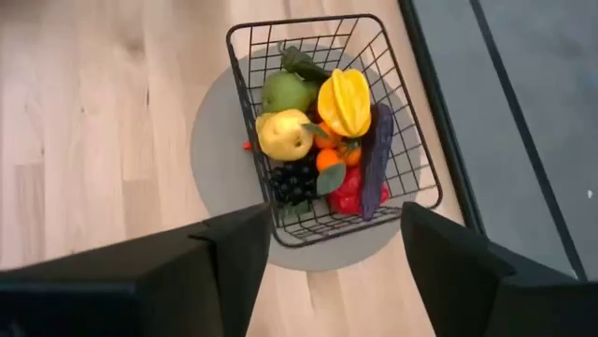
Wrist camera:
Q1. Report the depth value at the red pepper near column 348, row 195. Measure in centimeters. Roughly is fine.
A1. 42 centimeters

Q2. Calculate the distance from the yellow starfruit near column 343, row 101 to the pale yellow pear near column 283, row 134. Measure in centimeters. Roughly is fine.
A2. 9 centimeters

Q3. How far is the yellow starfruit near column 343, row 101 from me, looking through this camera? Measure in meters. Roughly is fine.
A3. 0.39 meters

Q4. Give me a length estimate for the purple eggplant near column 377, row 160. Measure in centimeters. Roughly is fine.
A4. 16 centimeters

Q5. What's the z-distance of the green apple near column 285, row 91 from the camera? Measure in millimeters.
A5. 426 millimeters

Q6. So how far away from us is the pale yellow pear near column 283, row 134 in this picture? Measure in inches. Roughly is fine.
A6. 15 inches

